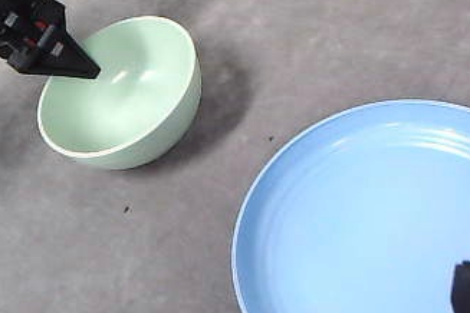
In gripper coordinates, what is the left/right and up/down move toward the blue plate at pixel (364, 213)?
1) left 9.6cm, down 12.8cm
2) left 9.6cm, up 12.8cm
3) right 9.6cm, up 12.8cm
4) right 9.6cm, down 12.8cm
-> 4
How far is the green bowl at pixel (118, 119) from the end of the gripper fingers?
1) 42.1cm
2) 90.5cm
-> 1
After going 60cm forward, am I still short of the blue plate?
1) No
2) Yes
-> 1
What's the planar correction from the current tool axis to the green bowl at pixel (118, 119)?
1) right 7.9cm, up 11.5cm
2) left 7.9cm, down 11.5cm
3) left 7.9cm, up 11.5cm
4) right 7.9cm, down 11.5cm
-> 2
